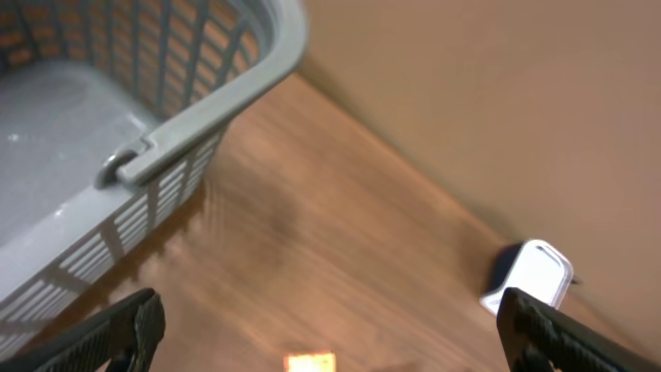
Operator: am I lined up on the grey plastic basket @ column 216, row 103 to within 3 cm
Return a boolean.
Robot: false
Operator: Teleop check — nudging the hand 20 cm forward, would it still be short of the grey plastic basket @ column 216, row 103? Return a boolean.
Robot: false
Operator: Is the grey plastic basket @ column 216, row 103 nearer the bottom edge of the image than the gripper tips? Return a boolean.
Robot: false
